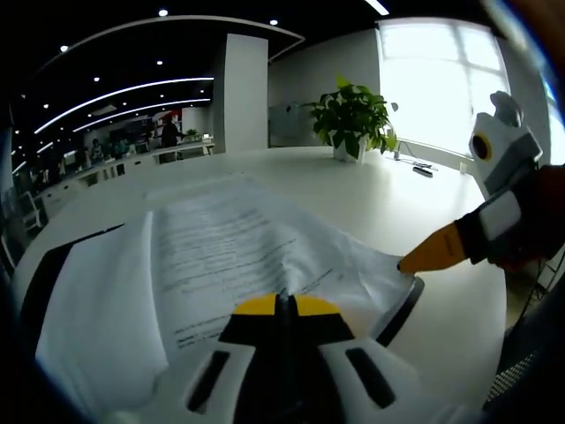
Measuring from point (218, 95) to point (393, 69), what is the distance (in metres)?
2.550

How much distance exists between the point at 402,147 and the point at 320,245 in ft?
7.285

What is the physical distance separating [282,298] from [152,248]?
0.483 ft

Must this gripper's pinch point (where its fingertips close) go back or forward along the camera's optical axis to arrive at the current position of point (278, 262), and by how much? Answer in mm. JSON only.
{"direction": "forward", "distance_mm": 37}

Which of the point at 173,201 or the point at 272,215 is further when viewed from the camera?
the point at 173,201

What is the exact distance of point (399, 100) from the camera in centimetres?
164.4

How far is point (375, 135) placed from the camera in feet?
2.088

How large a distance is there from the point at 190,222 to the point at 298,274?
0.154 metres

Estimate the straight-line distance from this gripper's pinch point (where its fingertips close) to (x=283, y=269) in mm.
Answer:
32

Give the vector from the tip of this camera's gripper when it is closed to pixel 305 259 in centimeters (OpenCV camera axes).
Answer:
(1.5, -1.8, 4.1)

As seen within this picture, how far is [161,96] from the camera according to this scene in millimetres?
4311

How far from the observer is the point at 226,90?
85.75 inches

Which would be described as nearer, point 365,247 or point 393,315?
point 393,315

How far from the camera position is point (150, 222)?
21.0cm

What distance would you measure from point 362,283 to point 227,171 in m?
0.492

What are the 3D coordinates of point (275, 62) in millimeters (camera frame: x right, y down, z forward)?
(-196, -3326, 3138)

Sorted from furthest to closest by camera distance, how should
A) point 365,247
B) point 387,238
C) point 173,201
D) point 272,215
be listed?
point 173,201, point 272,215, point 387,238, point 365,247

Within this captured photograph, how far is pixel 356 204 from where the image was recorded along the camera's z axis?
299mm

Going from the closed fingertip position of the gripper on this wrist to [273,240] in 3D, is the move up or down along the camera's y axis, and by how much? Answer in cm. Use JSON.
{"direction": "up", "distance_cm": 3.0}

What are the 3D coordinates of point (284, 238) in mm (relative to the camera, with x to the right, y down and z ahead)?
(0, 27, 190)

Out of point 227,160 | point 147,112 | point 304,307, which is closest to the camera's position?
point 304,307

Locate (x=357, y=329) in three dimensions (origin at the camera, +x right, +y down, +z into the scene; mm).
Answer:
(45, 72, 91)

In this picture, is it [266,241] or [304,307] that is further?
[266,241]

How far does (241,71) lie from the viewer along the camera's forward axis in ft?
7.091

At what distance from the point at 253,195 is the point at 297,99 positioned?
131.92 inches

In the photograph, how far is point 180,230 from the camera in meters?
0.194

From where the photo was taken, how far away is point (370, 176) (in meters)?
0.495
